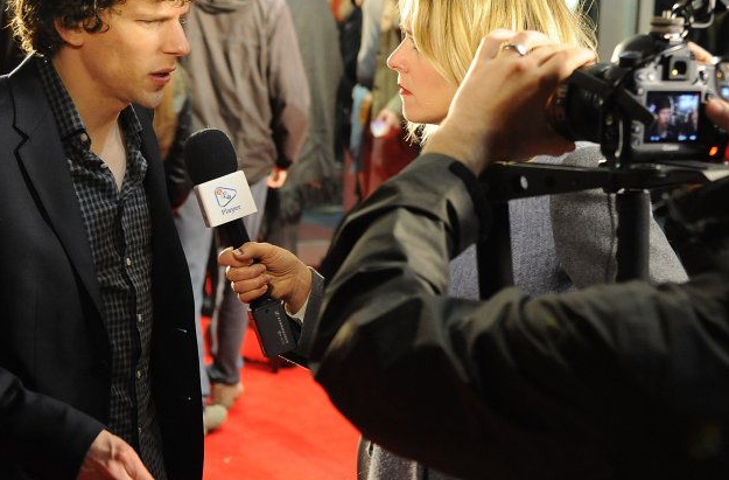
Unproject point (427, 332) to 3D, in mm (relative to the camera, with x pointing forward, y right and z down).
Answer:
(1098, 54, 80)

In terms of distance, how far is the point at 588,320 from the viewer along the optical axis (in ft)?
3.48

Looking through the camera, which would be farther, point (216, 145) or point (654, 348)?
point (216, 145)

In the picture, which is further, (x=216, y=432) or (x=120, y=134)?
(x=216, y=432)

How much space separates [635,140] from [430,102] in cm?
86

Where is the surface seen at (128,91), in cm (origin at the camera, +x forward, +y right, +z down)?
(225, -42, -26)

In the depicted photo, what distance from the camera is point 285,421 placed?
17.3ft

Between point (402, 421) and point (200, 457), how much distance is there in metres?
1.27

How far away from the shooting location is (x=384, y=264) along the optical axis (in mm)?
1146

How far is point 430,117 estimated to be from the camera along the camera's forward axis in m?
2.13

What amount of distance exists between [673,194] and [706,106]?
0.43 ft

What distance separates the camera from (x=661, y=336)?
1.05 metres

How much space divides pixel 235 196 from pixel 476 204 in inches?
46.1

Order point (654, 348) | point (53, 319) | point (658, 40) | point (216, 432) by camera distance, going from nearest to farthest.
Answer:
point (654, 348)
point (658, 40)
point (53, 319)
point (216, 432)

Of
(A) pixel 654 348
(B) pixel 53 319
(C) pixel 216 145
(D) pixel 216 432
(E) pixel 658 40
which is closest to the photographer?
(A) pixel 654 348

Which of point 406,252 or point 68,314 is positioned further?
point 68,314

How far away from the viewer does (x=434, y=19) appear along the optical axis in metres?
2.09

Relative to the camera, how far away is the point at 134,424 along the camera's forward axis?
2.21 meters

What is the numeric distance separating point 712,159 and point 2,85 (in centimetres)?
128

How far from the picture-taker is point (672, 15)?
1.45 meters

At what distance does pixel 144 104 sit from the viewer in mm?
2341

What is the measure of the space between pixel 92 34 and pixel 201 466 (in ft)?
2.66

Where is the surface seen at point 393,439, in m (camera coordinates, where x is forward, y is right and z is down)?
(1.14, 0.03, 0.18)
